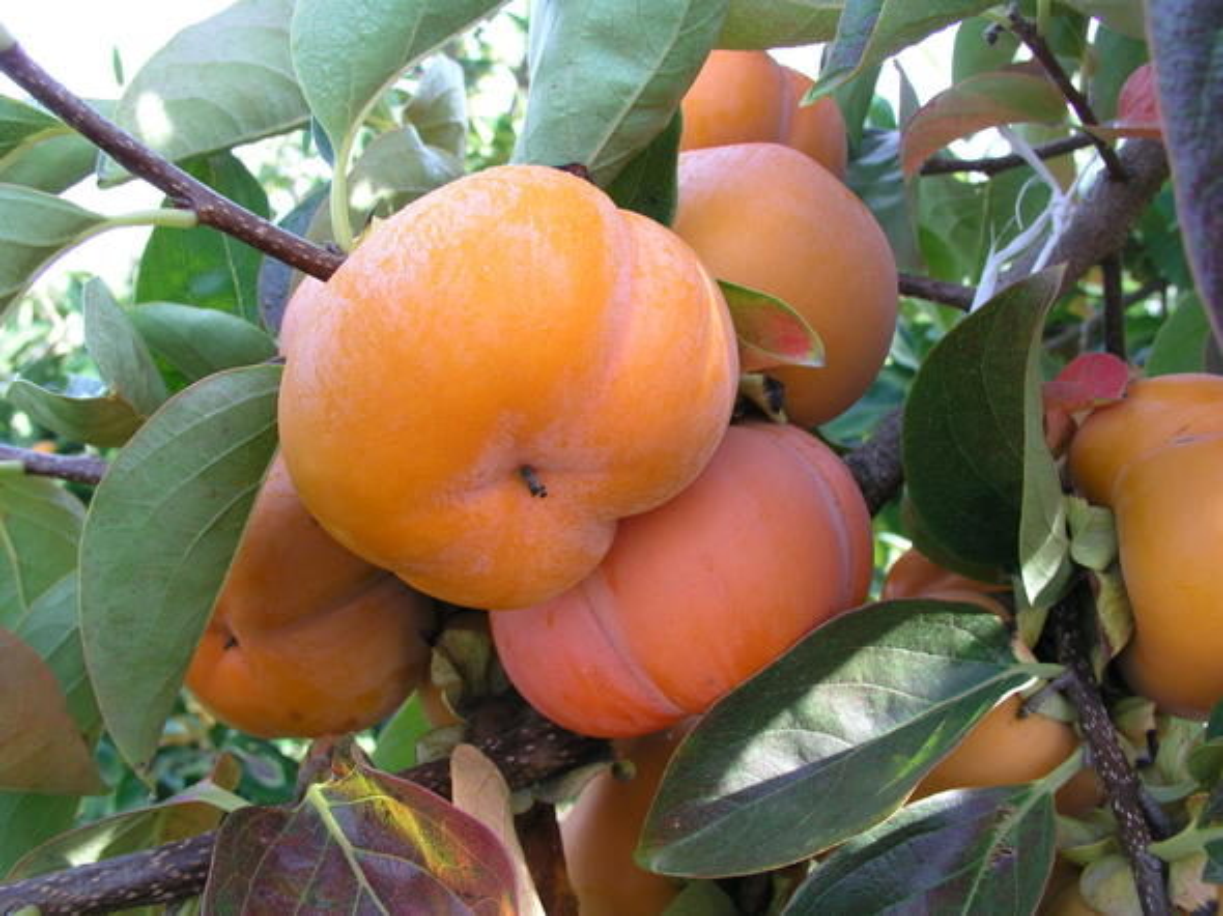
- Find the difference in distance from the camera, the brown twig near (x=1064, y=88) versus the wilted leaf near (x=830, y=738). No need to be exact. Use a full sentence.
- The additional distance from the camera to the brown twig near (x=1064, y=88), beyond the wilted leaf near (x=830, y=738), is 8 cm.
- Checking: how far is the red-tinged leaf near (x=979, y=110) from my camera right now? No need to be exact. Use a full sentence.
- The depth of the red-tinged leaf near (x=979, y=110) is 47 cm.
- In this picture, how far from the camera is the persimmon near (x=504, y=386)? No need to be exact. Use a full sentence.
- The distance from the camera to the persimmon near (x=504, y=386) is 35 cm.
- How far is the point at (x=774, y=684) from me, looking through this camera? No need to be exact. Use a full sentence.
- The z-distance from the camera to the point at (x=774, y=684) is 39 cm.
- Determine the distance from the red-tinged leaf near (x=979, y=110) to the orange persimmon near (x=699, y=591). No need to be exact. Use a full sentence.
- The distance of the red-tinged leaf near (x=979, y=110) from the orange persimmon near (x=699, y=591) is about 15 cm.
- Please verify whether the lens is less than 50 cm from the orange persimmon near (x=699, y=591).
- Yes
